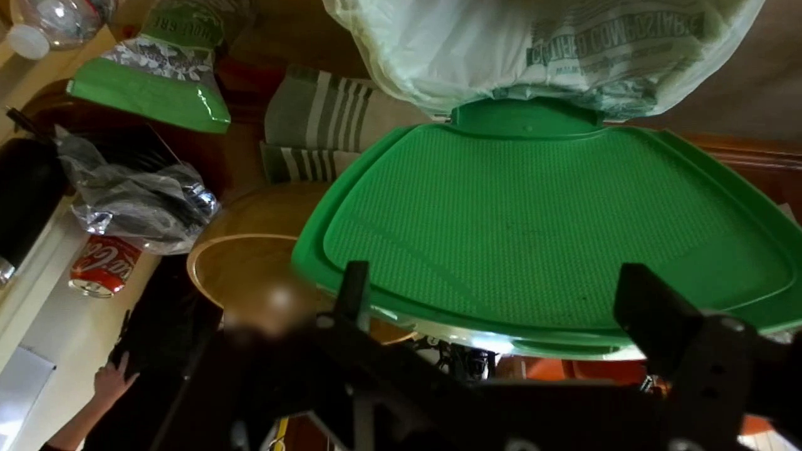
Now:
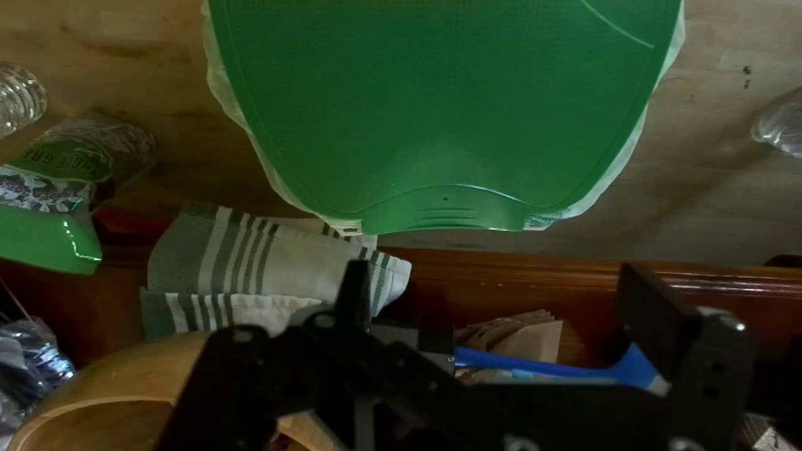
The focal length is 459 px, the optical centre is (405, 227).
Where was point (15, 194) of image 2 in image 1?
[156, 63]
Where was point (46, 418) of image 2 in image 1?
[212, 242]
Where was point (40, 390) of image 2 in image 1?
[195, 214]
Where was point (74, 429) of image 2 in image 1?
[225, 245]
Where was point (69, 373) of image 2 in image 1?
[212, 202]
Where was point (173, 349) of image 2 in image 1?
[292, 200]
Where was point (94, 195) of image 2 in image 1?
[214, 60]
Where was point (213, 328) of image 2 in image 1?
[319, 177]
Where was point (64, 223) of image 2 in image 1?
[198, 91]
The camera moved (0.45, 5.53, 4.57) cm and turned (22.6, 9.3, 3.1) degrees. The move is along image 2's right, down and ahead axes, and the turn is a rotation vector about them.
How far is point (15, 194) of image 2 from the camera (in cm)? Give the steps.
In image 1: (156, 63)
Lens distortion: small
Corrected for the turn = (156, 63) rotated by (-22.6, -9.3, -3.1) degrees = (63, 260)
Parallax in y = 260 - 194 = 66 px
Pixels from centre = 260 - 227 = 33 px
Depth = (focal length · move down - pixels from centre · move ahead) / parallax = (459 · 5.53 - 33 · 4.57) / 66 = (2538.27 - 150.81) / 66 = 2387.46 / 66 = 36.2 cm
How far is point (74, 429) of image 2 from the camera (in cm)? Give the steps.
In image 1: (225, 245)
Lens distortion: small
Corrected for the turn = (225, 245) rotated by (-22.6, -9.3, -3.1) degrees = (112, 465)
Parallax in x = 112 - 74 = 38 px
Pixels from centre = 112 - 405 = -293 px
Depth = (focal length · move right - pixels from centre · move ahead) / parallax = (459 · 0.45 - (-293) · 4.57) / 38 = (206.55 - (-1339.01)) / 38 = 1545.56 / 38 = 40.7 cm
